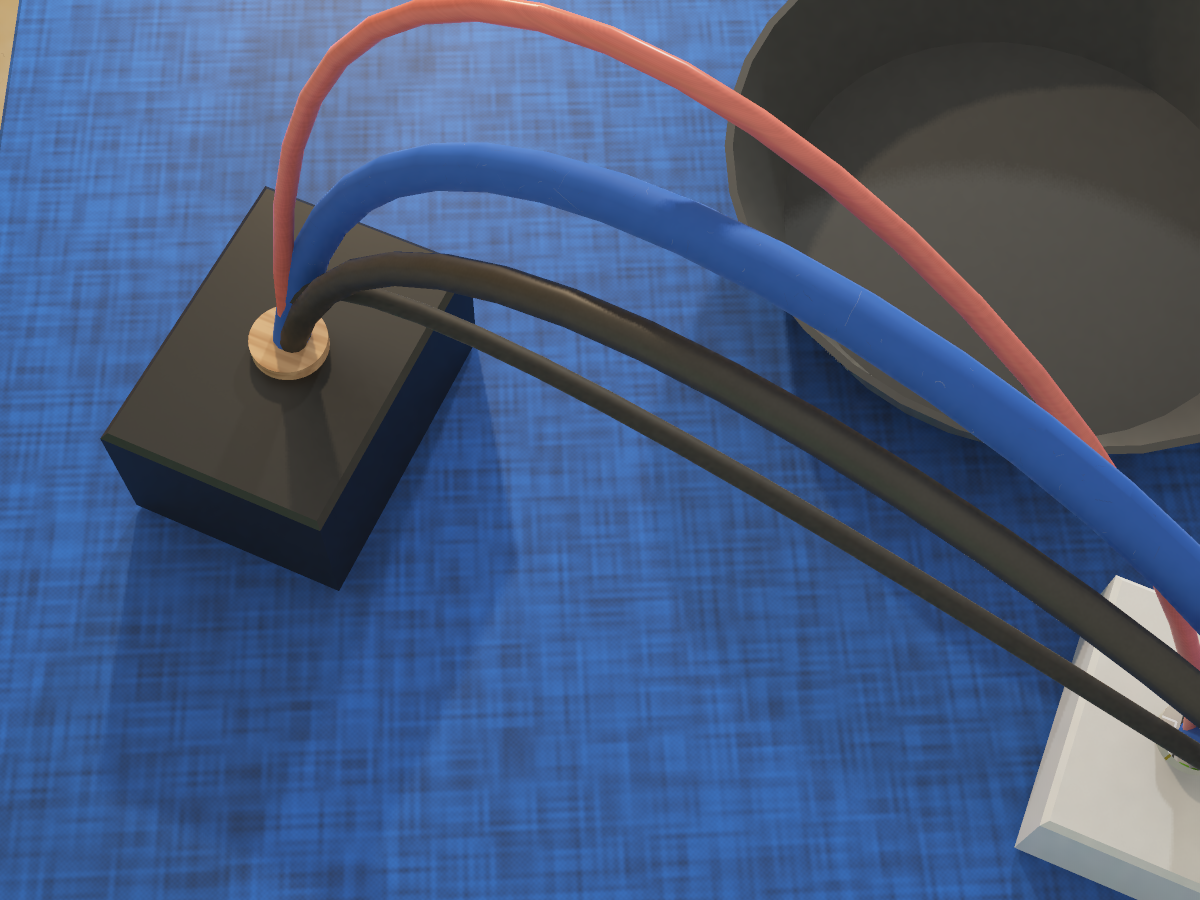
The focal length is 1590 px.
**Depth to the point at x=214, y=174, please. Answer in a sentence.**
From the look of it, the point at x=214, y=174 is 625 mm from the camera.

**Depth to the point at x=643, y=249, please. Answer in a sentence.**
From the look of it, the point at x=643, y=249 is 615 mm from the camera.

**Depth to the point at x=850, y=179, please. Answer in a sentence.**
From the look of it, the point at x=850, y=179 is 348 mm from the camera.

**Depth to the point at x=965, y=119, please. Answer in a sentence.**
From the look of it, the point at x=965, y=119 is 643 mm from the camera.

**Depth to the point at x=517, y=613, please. Answer in a sentence.**
From the look of it, the point at x=517, y=613 is 546 mm from the camera.

